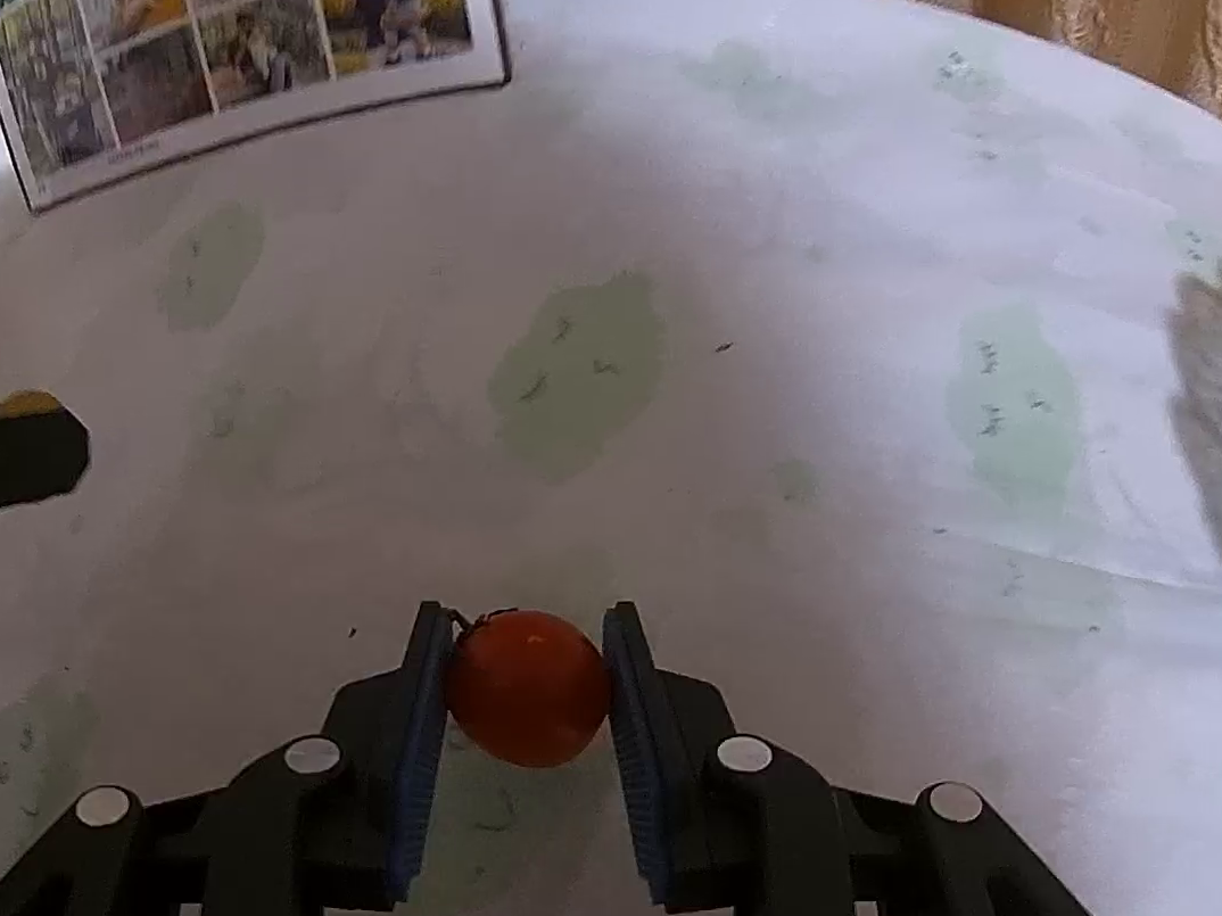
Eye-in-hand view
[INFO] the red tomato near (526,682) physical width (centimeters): 2.7
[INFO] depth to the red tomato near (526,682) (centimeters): 10.5
